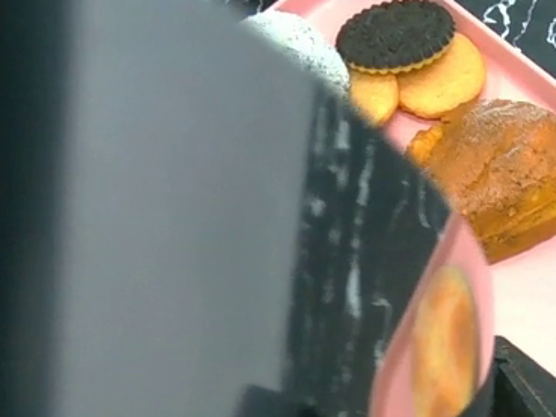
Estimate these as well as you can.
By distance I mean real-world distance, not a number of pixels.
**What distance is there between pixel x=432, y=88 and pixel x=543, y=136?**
~5.2 cm.

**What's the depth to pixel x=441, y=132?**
~25.0 cm.

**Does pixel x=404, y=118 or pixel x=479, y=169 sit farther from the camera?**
Pixel x=404, y=118.

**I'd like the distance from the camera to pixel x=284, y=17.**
~26.4 cm.

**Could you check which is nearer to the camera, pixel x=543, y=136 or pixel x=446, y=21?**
Pixel x=543, y=136.

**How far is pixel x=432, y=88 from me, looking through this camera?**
~26.3 cm.

